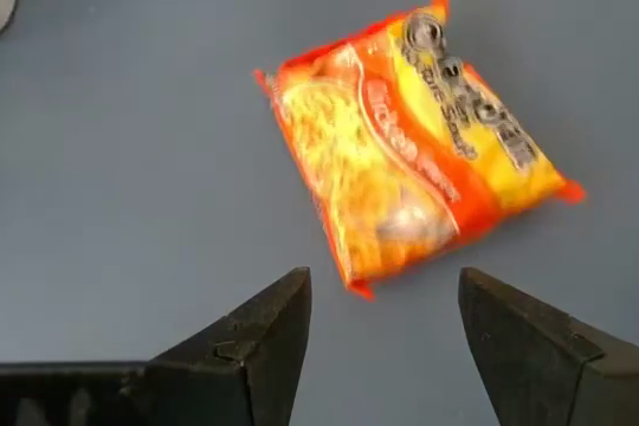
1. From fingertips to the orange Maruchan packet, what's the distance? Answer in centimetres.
about 7.6 centimetres
